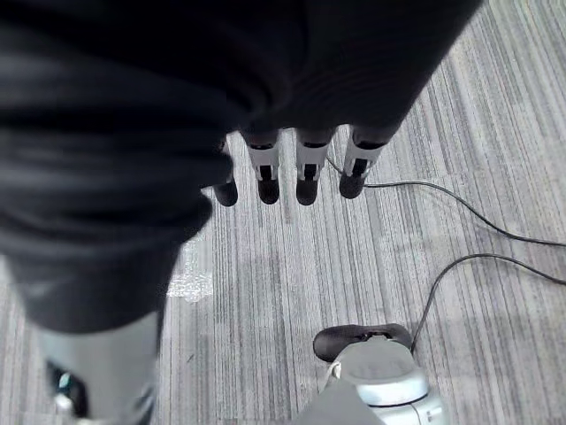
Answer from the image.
Q1. In the actual world, the point at column 329, row 13 is how far from the point at column 538, row 158 in cm? Just the number.
A1. 83.6

Q2. Kindly provide the distance between the point at column 378, row 80 and the point at column 479, row 88. [cm] Just the number.
A2. 84.5

Q3. Between the point at column 393, row 225 and the point at column 248, row 320, how far is it in cm? Just the number.
A3. 40.8

Q4. Let me know the depth of the point at column 378, row 80. [cm] Just the number.
A4. 8.0

Q5. Now determine: the point at column 393, row 225 or the point at column 265, row 145, which is farther from the camera?
A5. point at column 393, row 225

Q6. Give me the depth of the point at column 538, row 158. [cm] Just the number.
A6. 62.6

Q7. Please tell me the depth of the point at column 248, row 320 as seen from the camera. [cm] Just the number.
A7. 65.1

